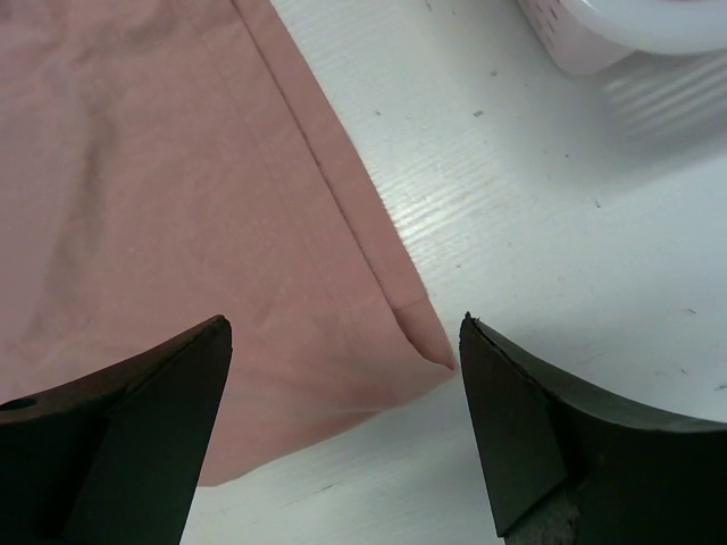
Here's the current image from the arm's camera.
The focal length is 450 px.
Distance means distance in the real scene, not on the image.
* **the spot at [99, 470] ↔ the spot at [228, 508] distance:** 0.19 m
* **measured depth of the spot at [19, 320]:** 0.26 m
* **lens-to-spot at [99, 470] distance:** 0.08 m
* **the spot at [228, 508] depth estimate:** 0.24 m
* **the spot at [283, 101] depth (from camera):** 0.24 m
